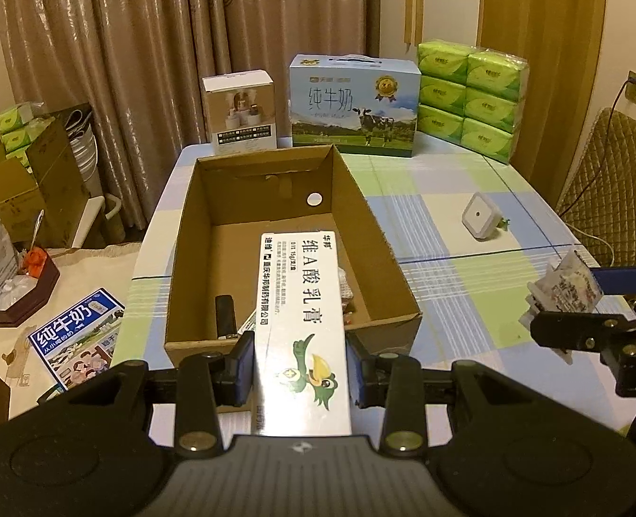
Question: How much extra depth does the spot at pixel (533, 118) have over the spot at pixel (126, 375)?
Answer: 773 millimetres

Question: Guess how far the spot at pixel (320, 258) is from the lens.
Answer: 167 millimetres

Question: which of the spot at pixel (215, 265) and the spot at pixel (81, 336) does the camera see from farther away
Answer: The spot at pixel (81, 336)

